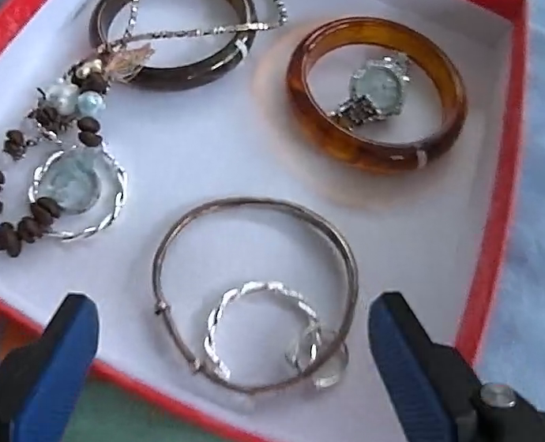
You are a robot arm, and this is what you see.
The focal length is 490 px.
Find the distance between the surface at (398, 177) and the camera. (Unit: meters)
0.185 meters
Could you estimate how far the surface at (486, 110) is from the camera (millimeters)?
193 millimeters
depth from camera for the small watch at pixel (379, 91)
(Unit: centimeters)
19.0 centimeters
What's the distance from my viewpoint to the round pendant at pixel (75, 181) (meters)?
0.174 meters
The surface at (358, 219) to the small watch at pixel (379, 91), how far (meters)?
0.055 meters
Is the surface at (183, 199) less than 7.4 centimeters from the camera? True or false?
false
